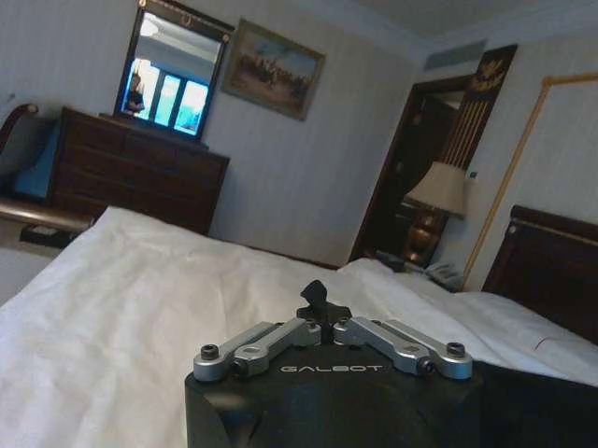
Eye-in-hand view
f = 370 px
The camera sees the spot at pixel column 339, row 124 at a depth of 3554 millimeters.
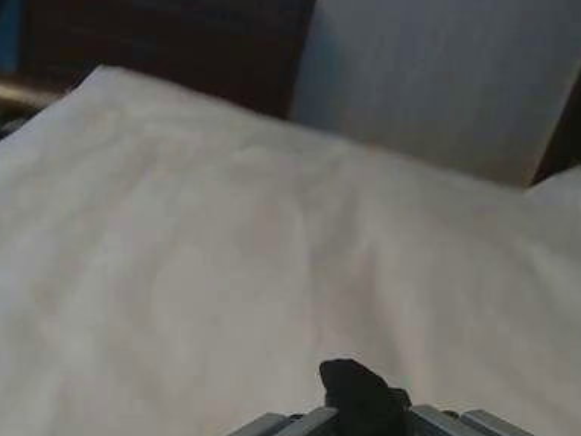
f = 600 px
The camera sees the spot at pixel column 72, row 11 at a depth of 2538 millimeters.
